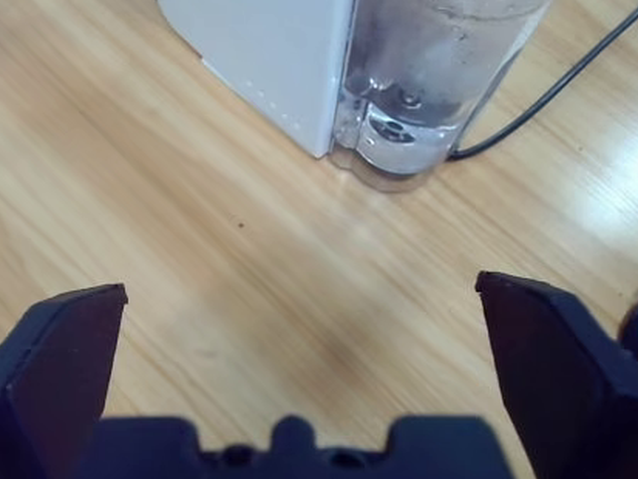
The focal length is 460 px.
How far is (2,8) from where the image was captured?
37.9 centimetres

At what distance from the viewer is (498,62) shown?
0.789 feet

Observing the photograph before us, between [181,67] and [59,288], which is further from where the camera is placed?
[181,67]

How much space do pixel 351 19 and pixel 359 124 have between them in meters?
0.07

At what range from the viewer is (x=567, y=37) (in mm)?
411

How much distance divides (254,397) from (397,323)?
0.10 metres

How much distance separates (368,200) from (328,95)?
8.1cm

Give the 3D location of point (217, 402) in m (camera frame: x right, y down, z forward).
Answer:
(-0.062, 0.099, 0.267)

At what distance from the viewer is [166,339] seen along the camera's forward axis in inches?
11.05

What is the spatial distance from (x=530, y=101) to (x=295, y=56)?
202 millimetres

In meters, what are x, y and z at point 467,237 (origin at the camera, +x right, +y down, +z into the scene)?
(0.103, -0.001, 0.329)

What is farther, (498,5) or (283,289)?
(283,289)

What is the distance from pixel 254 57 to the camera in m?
0.32

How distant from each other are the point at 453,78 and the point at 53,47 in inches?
12.08

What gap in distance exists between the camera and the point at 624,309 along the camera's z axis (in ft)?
1.04

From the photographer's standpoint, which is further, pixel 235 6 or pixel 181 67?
pixel 181 67

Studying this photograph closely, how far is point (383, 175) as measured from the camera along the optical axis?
0.32 metres

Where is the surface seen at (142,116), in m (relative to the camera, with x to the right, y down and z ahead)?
(-0.130, -0.090, 0.348)

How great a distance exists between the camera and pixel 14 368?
72 mm

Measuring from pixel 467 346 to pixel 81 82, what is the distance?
1.108ft

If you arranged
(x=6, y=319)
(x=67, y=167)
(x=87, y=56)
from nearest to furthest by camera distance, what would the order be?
(x=6, y=319) < (x=67, y=167) < (x=87, y=56)

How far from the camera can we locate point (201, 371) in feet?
0.90

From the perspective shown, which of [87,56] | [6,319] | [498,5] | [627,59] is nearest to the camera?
[498,5]
